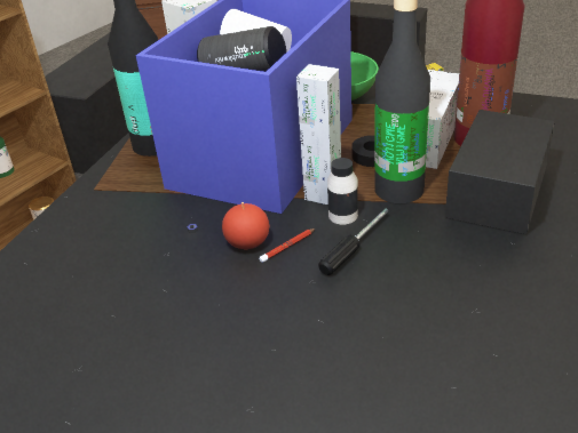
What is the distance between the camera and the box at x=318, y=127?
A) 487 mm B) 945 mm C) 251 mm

B)

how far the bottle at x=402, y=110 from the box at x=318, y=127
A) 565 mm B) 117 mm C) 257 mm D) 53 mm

B)

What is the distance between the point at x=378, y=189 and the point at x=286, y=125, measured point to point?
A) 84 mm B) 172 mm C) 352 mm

B)

